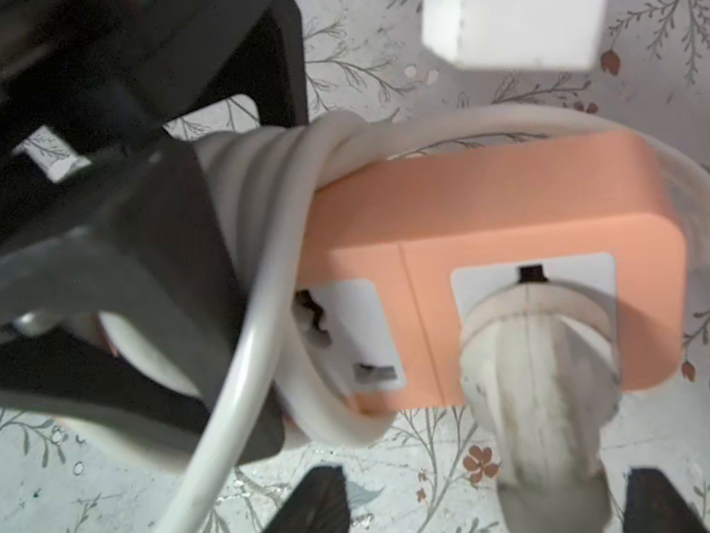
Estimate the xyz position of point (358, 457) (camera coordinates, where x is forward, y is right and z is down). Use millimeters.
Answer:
(237, 5, 70)

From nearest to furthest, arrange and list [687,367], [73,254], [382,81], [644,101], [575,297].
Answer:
[73,254] < [575,297] < [687,367] < [644,101] < [382,81]

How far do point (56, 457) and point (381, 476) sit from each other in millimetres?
147

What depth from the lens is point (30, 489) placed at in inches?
11.38

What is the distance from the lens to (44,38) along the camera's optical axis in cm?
8.8

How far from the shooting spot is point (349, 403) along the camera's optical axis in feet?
0.455

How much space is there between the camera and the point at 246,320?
0.353ft

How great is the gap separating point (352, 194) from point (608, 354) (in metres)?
0.062

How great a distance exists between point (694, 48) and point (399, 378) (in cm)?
19.6

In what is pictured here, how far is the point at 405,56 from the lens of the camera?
0.864 ft

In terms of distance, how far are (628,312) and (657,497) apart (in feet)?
0.123

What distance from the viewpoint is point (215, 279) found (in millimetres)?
101

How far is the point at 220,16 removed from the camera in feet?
0.360

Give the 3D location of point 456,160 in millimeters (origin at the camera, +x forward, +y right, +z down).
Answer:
(120, 23, -22)

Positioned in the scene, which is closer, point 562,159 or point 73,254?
point 73,254

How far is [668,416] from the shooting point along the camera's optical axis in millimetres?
193

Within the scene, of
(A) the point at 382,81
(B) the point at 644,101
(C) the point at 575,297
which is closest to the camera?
(C) the point at 575,297

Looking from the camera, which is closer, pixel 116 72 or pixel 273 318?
pixel 116 72

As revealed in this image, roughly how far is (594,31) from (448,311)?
6.0 centimetres

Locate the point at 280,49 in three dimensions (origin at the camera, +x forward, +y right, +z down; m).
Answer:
(0.134, -0.017, -0.049)

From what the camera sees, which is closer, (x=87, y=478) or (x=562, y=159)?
(x=562, y=159)

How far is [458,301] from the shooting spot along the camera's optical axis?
113mm

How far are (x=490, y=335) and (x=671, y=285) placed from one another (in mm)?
38
